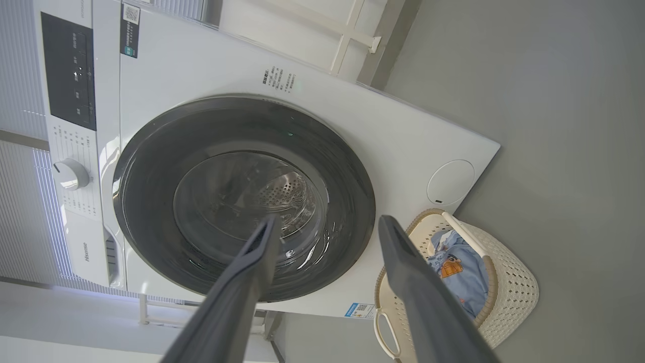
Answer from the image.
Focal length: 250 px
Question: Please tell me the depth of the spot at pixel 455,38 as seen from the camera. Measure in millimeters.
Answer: I'd say 746 millimeters.

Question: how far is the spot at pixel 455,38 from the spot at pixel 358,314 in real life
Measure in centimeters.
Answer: roughly 86.3 centimeters

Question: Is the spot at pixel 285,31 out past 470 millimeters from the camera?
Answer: yes

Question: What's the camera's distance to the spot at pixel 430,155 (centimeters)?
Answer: 47.1 centimeters.

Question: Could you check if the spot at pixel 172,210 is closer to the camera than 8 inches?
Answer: no

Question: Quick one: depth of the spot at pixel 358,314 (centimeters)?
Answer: 69.3 centimeters or so.

